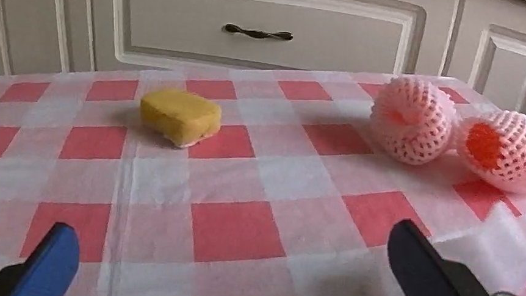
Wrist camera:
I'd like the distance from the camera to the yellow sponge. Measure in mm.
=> 316
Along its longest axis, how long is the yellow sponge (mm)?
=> 74
